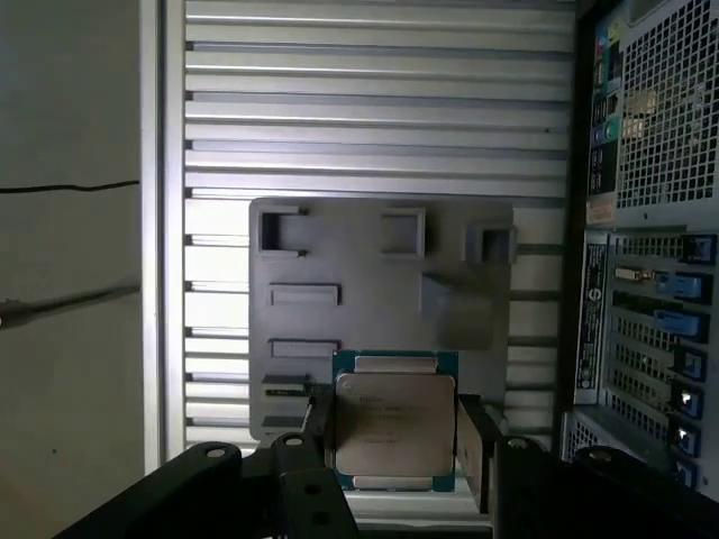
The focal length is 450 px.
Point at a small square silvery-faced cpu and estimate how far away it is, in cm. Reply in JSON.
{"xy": [396, 398], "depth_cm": 15.7}
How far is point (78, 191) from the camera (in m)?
1.205
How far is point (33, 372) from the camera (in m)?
1.238
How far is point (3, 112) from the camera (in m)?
1.191
